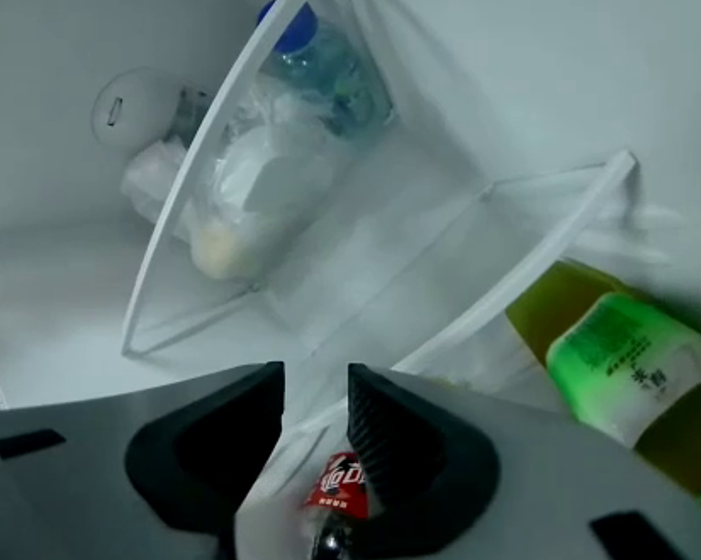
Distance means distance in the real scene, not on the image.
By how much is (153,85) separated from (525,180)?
42.7 cm

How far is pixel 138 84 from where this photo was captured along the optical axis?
178mm

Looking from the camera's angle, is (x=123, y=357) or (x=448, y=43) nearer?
(x=448, y=43)

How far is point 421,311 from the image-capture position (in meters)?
0.40

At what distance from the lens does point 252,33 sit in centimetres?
22.8

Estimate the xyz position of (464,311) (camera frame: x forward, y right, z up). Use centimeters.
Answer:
(38.1, 17.0, -5.0)

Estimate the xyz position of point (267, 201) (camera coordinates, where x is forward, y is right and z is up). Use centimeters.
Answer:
(24.5, -8.5, 8.0)

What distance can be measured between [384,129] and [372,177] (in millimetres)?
73

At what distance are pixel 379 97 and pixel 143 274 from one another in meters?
0.31

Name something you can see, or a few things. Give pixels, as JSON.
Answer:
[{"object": "green bottle", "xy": [635, 379]}, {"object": "red cola bottle", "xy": [338, 496]}]

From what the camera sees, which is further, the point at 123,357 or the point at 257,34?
the point at 123,357

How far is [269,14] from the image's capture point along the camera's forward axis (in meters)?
0.08

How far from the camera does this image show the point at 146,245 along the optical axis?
1.138 feet

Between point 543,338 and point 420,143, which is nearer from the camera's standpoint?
point 543,338

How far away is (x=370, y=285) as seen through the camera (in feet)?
1.36

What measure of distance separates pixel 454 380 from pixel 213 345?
38.4cm

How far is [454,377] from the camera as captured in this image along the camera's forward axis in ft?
1.38

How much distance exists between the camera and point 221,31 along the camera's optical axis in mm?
198
